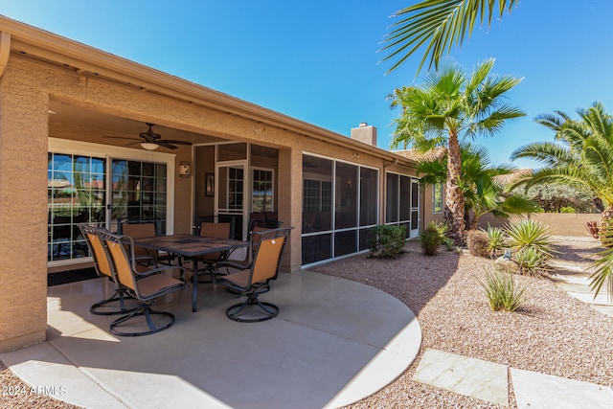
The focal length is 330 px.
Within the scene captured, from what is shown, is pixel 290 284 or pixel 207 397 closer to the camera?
pixel 207 397

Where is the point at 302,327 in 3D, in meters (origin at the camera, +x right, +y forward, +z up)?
(-0.05, 4.05, -1.53)

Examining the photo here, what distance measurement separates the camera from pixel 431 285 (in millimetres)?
6094

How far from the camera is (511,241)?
26.0 ft

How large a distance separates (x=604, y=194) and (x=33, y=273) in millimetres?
13471

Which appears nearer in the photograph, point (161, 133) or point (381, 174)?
point (161, 133)

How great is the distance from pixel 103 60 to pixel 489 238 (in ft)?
30.3

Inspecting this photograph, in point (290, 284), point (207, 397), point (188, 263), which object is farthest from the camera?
point (188, 263)

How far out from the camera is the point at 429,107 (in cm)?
929

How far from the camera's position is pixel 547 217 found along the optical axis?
1609cm

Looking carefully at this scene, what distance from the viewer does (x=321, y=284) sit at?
19.7 ft

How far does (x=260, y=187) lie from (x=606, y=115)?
10.3 meters

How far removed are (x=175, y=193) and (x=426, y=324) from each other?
6.91 metres

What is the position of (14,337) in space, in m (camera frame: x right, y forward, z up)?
(-2.90, 3.24, -1.33)

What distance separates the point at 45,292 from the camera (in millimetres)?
3465

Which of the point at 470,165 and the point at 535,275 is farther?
the point at 470,165

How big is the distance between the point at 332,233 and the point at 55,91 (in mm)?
6082

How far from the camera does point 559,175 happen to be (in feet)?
34.5

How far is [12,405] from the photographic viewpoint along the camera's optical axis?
243 cm

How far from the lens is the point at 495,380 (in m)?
2.91

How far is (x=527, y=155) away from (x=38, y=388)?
13.8m

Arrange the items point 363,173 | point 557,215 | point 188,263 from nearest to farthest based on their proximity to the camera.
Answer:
point 188,263 < point 363,173 < point 557,215

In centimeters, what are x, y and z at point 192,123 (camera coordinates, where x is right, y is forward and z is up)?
(-171, 489, 122)
